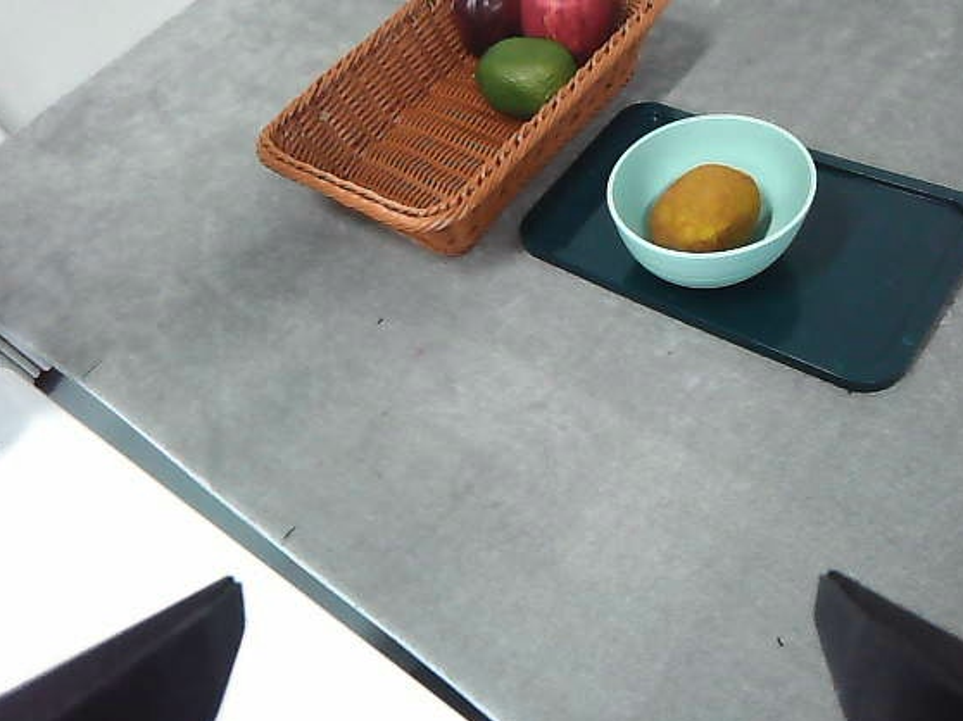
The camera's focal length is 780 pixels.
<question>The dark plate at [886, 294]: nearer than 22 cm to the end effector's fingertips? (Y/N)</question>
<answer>N</answer>
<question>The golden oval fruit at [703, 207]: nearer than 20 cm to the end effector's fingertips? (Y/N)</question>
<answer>N</answer>
